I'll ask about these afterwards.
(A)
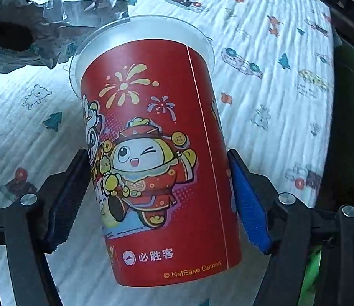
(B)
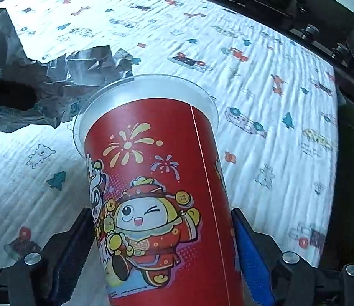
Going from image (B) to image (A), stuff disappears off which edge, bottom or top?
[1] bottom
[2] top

[2] top

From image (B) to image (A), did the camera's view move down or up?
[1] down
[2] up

[1] down

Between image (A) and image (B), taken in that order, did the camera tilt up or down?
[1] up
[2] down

[1] up

